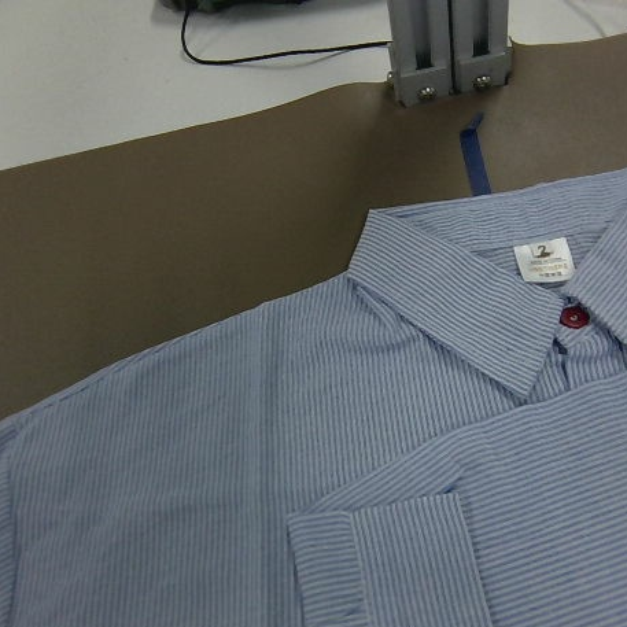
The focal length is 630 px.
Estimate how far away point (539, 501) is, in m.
0.250
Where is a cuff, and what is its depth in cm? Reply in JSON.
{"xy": [388, 575], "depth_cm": 24.5}
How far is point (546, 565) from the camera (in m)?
0.237
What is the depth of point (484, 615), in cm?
23.1
